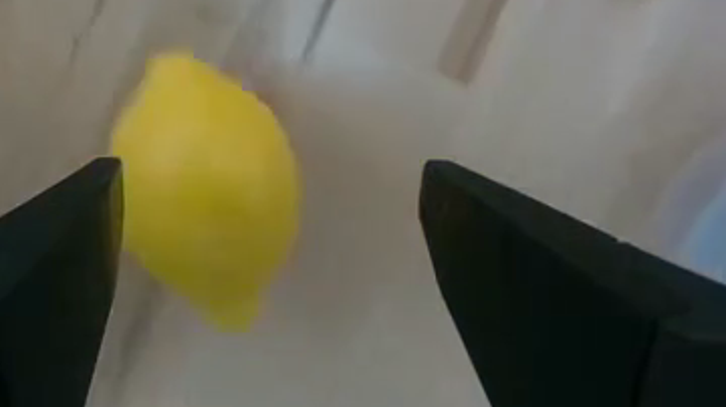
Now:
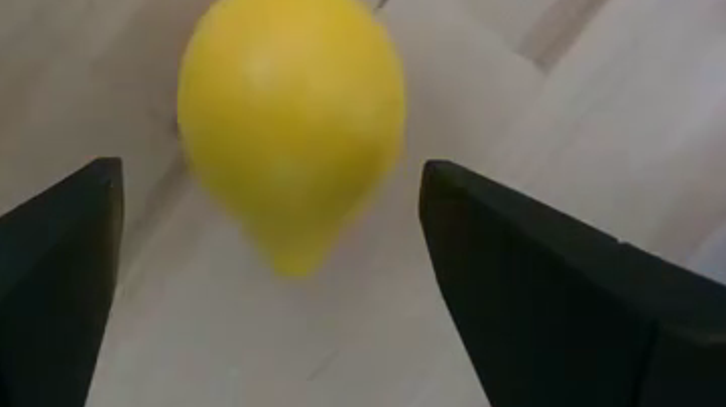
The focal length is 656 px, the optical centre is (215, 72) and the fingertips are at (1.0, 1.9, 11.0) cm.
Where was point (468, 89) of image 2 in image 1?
[402, 115]
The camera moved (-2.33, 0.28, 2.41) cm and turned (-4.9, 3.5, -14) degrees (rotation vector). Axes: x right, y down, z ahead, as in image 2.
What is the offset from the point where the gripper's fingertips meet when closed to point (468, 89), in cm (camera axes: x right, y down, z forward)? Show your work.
Match in image 1: (402, 115)
Lens distortion: small
Without the rotation = (402, 115) rotated by (4.9, -3.5, 14) degrees = (350, 97)
Disparity in x = 350 - 468 = -118 px
Pixels from centre = 350 - 215 = 135 px
Depth = (focal length × move right - pixels from centre × move ahead) / disparity = (656 × (-2.33) - 135 × 2.41) / (-118) = (-1528.48 - 325.35) / (-118) = -1853.83 / (-118) = 15.7 cm
Right of the camera = (x - centre x) × depth / focal length = (468 - 215) × 15.7 / 656 = 6.1 cm
Down from the camera = (y - centre y) × depth / focal length = (89 - 72) × 15.7 / 656 = 0.4 cm
Offset = (right, down, depth) - fingertips = (6.1, 0.4, 15.7) - (1.0, 1.9, 11.0) = (5.1, -1.5, 4.7) cm
Between the fingers? no
